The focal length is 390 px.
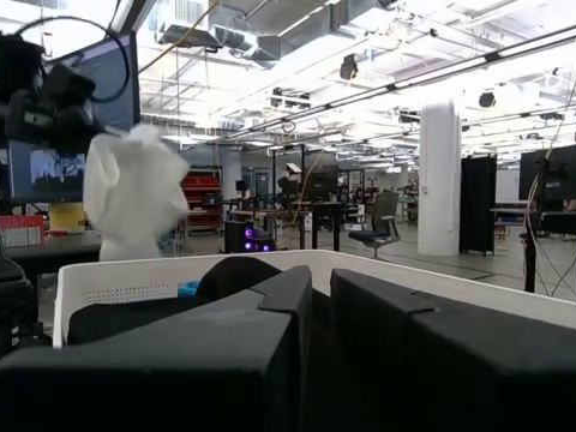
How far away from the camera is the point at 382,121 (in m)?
5.854

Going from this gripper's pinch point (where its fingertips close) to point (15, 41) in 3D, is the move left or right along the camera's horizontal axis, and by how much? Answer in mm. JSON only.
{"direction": "left", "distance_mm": 357}

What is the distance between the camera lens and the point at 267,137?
584.8cm

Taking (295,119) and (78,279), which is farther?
(295,119)

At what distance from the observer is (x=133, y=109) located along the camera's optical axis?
0.992 m

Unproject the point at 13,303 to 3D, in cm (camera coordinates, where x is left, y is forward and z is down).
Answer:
(43.0, 59.9, 13.7)

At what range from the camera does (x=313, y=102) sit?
583.2 centimetres

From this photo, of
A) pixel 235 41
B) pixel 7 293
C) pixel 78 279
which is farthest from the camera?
pixel 235 41

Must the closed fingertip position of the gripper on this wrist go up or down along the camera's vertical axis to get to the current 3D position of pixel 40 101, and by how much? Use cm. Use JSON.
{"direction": "up", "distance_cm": 15.8}

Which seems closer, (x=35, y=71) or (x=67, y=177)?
(x=35, y=71)

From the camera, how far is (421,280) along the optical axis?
14.36 inches

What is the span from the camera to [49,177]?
1127mm

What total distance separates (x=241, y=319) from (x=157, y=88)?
5.818m

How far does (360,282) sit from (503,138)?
20.769 ft

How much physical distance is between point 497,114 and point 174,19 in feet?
14.484

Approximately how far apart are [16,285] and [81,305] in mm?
269

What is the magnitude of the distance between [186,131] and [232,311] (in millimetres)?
5730

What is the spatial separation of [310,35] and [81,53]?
11.971 feet

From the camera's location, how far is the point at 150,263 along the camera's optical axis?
430mm

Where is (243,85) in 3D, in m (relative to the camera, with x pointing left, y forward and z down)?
(0.643, 5.534, -1.850)

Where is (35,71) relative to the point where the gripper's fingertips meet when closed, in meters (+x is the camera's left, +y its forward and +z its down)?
(0.346, 0.402, -0.212)

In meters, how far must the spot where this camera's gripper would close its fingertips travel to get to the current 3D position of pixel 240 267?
0.332

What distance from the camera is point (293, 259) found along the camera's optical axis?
48.4 cm

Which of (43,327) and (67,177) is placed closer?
(43,327)

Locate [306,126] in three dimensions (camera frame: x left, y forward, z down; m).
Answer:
(-0.276, 5.866, -1.341)

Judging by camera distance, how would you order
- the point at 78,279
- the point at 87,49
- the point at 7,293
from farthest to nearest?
the point at 87,49
the point at 7,293
the point at 78,279

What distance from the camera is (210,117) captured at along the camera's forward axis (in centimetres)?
554.4
